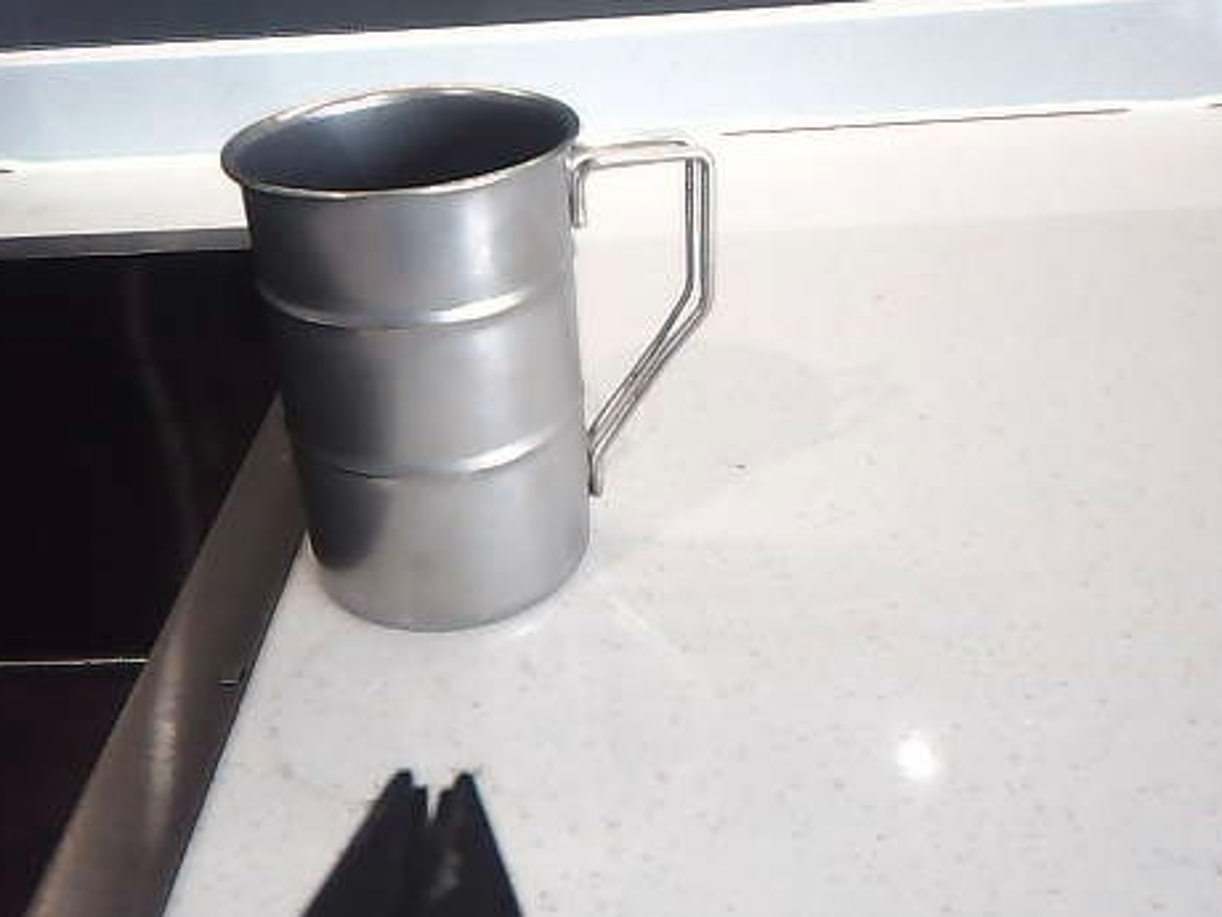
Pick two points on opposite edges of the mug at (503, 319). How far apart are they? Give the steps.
Real size ~ 11.8 cm
Endpoints: (448, 88), (565, 577)
Apparent size = sqrt((565 - 448)**2 + (577 - 88)**2) = 503 px
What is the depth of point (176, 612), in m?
0.279
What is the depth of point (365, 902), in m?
0.082
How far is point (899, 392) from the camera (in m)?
0.358
